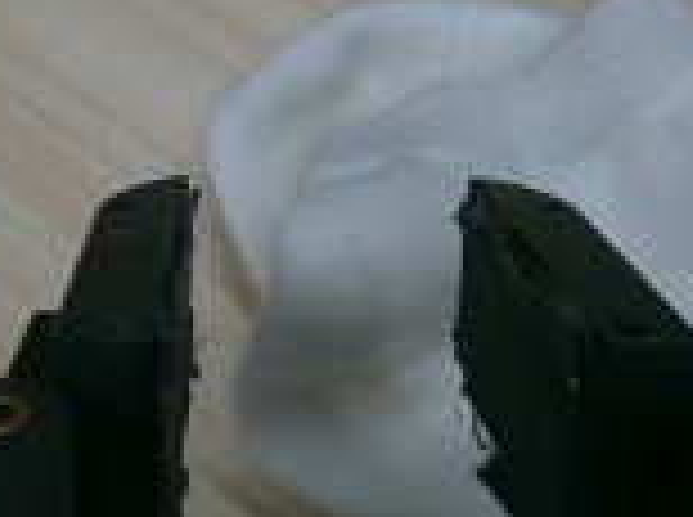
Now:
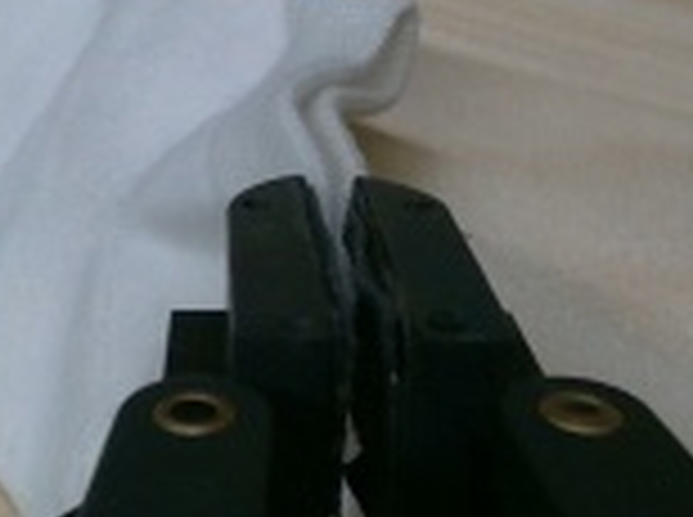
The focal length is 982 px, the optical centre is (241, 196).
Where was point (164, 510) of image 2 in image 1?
on the gripper
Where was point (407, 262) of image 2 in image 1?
on the gripper
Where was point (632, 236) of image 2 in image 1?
out of view
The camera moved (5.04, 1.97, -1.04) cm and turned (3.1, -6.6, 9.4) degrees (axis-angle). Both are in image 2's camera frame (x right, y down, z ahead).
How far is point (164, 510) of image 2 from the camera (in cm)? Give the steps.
Same point in image 1: it moves with the camera, so can't triangulate
Estimated depth ≈ 6.1 cm
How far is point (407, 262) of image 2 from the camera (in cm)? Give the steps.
Same point in image 1: it moves with the camera, so can't triangulate
Estimated depth ≈ 8.4 cm
